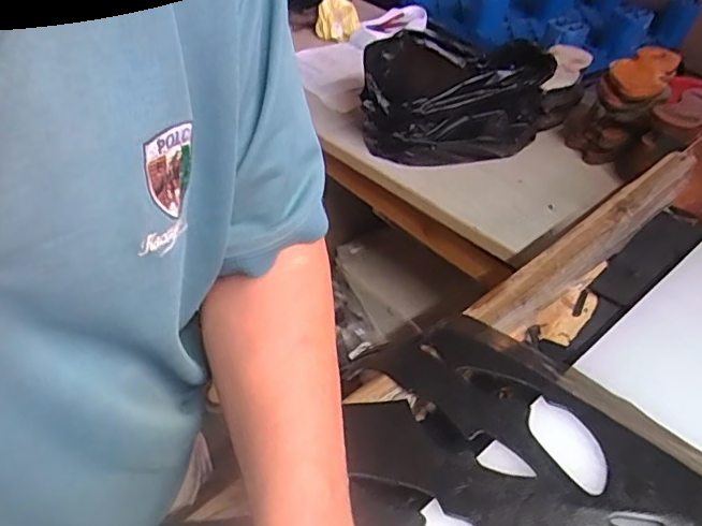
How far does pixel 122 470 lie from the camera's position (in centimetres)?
29.1

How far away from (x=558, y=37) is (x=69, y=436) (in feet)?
5.368

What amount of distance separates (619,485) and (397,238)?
115.1cm

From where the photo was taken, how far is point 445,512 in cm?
34.4

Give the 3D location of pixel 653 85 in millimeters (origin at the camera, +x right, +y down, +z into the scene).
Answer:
(604, -355, 1193)

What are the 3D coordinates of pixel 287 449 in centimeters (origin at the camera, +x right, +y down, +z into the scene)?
(-3.1, 9.2, 29.4)

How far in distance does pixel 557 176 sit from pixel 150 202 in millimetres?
1077

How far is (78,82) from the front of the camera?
0.659 ft

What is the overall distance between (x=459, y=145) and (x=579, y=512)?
2.647 feet

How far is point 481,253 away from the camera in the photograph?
3.347ft

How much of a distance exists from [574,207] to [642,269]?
0.493m

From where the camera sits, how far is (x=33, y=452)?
236 mm

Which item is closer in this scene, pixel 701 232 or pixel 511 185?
pixel 701 232

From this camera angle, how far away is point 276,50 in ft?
1.007

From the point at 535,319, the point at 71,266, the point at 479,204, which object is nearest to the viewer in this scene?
the point at 71,266

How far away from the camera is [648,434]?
0.414 m

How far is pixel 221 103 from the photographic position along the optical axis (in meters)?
0.276

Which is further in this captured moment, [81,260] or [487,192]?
[487,192]

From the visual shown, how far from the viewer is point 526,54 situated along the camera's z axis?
113.9cm

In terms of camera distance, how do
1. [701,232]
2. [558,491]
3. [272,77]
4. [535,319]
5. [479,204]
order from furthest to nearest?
1. [479,204]
2. [701,232]
3. [535,319]
4. [558,491]
5. [272,77]

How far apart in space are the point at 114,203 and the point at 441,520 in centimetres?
24.9

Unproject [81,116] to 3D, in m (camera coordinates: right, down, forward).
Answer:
(-0.092, -0.050, 0.204)

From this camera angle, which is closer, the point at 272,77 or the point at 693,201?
the point at 272,77
